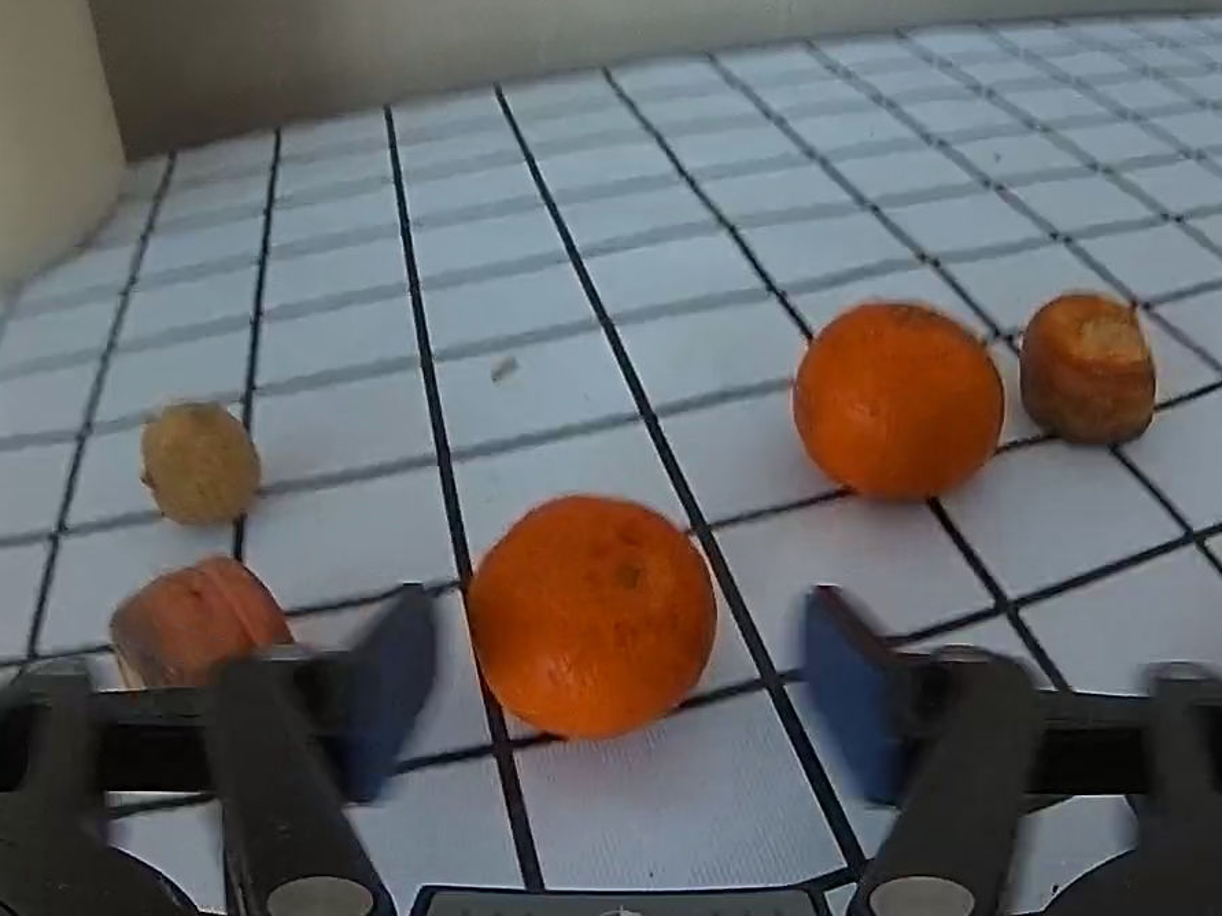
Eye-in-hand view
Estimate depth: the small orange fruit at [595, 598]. 15.3 centimeters
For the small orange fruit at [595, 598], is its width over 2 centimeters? yep
